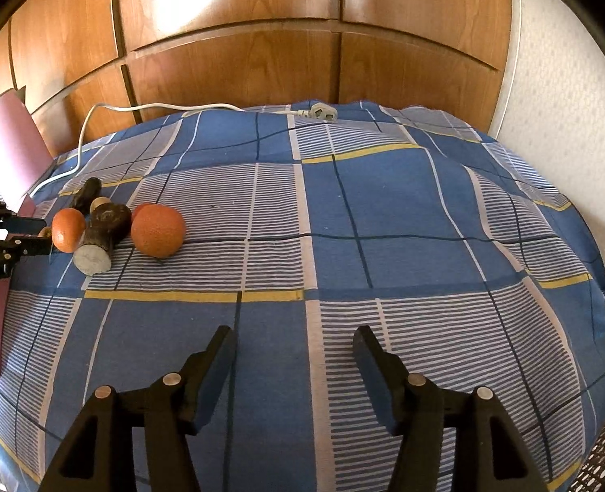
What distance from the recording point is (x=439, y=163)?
0.20m

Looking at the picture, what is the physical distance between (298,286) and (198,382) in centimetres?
8.3

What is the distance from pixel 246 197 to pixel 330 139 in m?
0.11

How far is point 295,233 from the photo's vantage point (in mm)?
171

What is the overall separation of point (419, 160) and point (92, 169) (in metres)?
0.43

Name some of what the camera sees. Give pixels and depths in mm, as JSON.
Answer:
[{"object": "fruit group", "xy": [158, 230], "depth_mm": 135}]

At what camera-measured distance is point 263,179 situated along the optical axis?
0.718 ft

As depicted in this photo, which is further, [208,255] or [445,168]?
[445,168]

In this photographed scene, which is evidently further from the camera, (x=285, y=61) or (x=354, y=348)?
(x=285, y=61)

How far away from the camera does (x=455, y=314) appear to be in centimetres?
12.8

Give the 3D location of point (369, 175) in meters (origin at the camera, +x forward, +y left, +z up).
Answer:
(0.221, -0.063, 0.066)

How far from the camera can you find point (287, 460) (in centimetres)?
7.5

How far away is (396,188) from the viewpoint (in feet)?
0.69

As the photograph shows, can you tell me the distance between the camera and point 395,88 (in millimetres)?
376

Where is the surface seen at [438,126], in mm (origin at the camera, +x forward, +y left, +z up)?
(359, -242, 217)

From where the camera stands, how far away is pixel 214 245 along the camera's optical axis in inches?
6.39

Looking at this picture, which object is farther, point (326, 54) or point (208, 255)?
point (326, 54)

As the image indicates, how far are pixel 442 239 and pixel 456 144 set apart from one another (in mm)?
244
